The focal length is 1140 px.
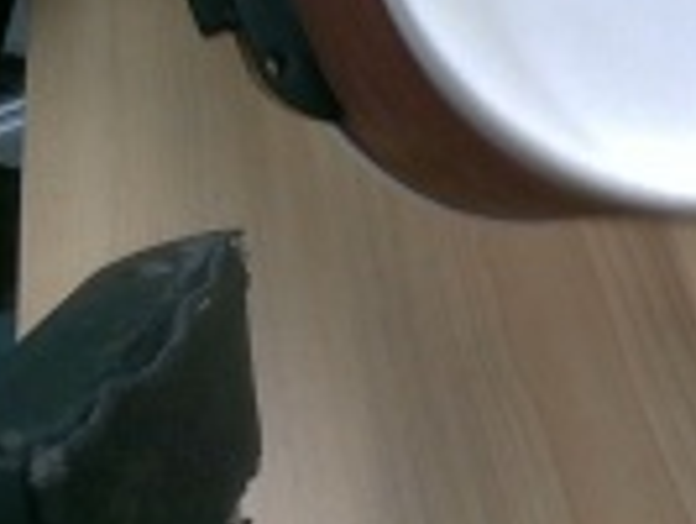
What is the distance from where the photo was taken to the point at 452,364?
243mm

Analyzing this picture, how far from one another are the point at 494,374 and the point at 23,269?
0.132 m

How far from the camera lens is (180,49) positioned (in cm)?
33.8

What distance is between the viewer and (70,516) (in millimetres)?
72

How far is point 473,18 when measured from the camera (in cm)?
11.9

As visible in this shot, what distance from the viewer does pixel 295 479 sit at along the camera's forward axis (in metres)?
0.243

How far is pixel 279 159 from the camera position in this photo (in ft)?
0.975

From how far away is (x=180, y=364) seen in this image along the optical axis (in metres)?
0.086

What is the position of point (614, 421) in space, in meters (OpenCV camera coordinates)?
(0.053, 0.032, 0.221)

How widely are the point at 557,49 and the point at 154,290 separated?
0.173ft

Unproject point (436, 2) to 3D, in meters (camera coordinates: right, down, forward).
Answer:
(0.010, -0.027, 0.119)

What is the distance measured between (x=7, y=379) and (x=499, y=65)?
0.202ft

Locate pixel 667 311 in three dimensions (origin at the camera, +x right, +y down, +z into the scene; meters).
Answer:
(0.066, 0.010, 0.229)

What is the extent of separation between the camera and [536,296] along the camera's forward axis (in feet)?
0.802

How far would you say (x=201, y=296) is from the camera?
9.1cm

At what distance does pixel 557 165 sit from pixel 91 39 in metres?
0.261
